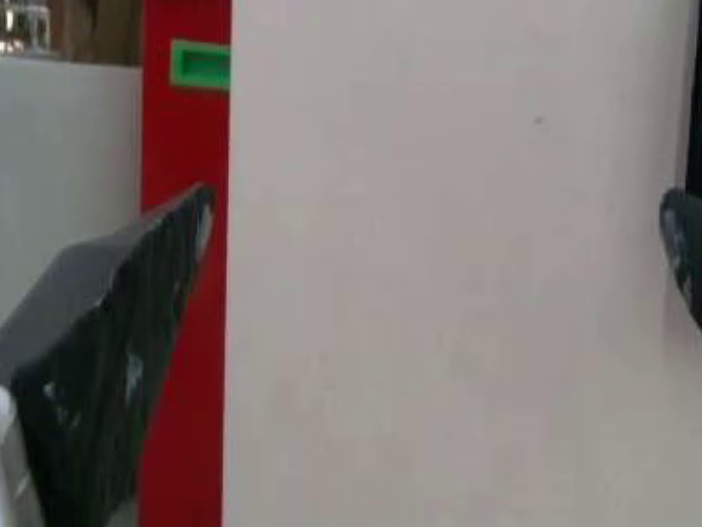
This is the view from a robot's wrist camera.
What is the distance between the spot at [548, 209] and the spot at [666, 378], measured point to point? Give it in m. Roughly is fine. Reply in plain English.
The estimated distance from the spot at [666, 378] to the spot at [548, 209] is 0.15 m.

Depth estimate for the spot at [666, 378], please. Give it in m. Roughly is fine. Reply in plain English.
In camera coordinates, the spot at [666, 378] has a depth of 0.50 m.

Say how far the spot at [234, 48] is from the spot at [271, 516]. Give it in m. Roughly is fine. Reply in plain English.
The real-world distance between the spot at [234, 48] and the spot at [271, 516] is approximately 0.34 m.

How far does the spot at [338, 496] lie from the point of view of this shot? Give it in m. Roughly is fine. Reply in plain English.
The scene depth at the spot at [338, 496] is 0.59 m.

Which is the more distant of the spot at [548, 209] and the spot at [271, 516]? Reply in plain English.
In this photo, of the spot at [548, 209] and the spot at [271, 516], the more distant one is the spot at [271, 516].

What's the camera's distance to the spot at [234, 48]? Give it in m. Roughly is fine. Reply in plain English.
From the look of it, the spot at [234, 48] is 0.54 m from the camera.

